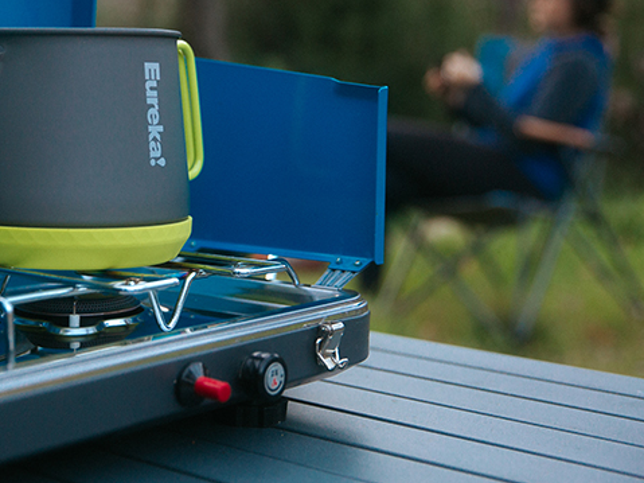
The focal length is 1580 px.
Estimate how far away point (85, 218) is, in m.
2.121
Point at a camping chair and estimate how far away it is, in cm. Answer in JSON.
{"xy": [519, 218], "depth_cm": 463.1}
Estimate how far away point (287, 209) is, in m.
2.418
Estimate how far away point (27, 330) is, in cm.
220.9
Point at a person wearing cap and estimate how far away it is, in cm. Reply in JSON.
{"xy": [518, 110], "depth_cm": 481.5}
